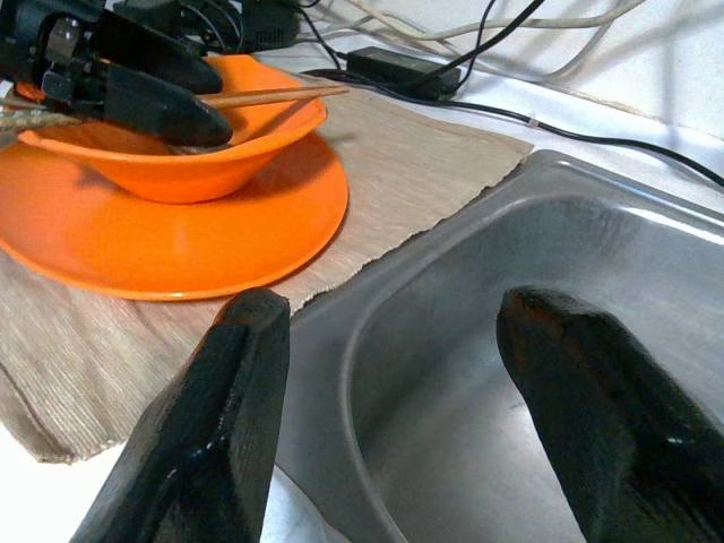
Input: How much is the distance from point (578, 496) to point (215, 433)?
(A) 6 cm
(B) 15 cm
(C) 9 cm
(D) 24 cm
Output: (A) 6 cm
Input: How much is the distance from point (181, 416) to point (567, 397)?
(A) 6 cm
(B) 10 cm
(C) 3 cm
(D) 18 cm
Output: (A) 6 cm
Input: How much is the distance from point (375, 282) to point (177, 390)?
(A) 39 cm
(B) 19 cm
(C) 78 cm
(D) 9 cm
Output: (B) 19 cm
